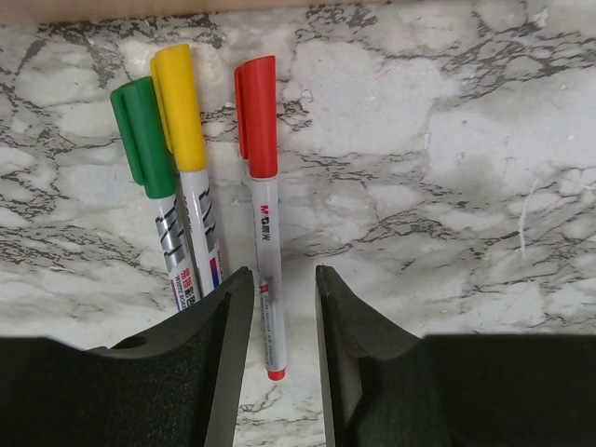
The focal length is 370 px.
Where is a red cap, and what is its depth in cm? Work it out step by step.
Position in the image: (255, 74)
Opposite edges: (254, 59), (257, 177)
Size in pixels = sqrt((257 - 254)^2 + (177 - 59)^2) = 118 px
Real size: about 4.0 cm
Distance from the camera = focal length * real size / size in pixels = 370 * 4.0 / 118 = 12.5 cm
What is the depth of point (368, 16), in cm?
12.9
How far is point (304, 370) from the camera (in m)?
0.188
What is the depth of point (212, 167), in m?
0.143
